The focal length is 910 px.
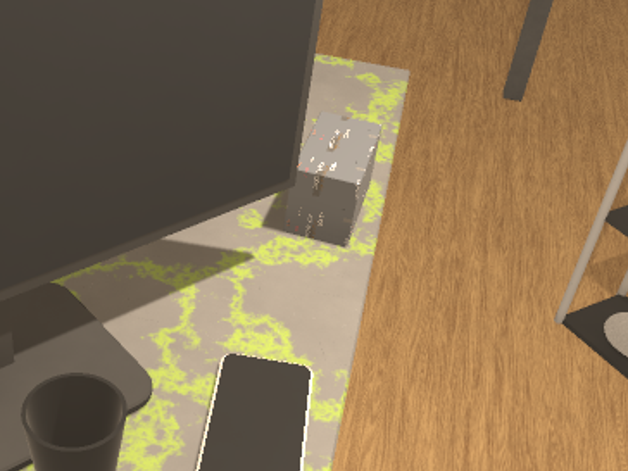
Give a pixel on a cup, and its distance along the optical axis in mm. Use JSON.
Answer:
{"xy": [75, 423], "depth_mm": 615}

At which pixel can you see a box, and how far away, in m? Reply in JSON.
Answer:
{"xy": [332, 178], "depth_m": 0.861}

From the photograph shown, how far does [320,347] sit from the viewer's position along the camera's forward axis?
0.781 meters

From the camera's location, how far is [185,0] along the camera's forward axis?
621mm

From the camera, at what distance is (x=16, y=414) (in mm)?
658

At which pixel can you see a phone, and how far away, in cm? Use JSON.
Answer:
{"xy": [254, 442], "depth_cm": 67.5}

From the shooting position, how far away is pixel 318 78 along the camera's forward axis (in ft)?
3.902

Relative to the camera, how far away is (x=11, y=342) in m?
0.686

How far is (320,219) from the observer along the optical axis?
2.919 ft

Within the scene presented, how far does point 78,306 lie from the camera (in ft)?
2.504

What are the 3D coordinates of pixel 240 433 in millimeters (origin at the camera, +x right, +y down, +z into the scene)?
(-55, 149, 680)

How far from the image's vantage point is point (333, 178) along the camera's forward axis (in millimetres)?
860
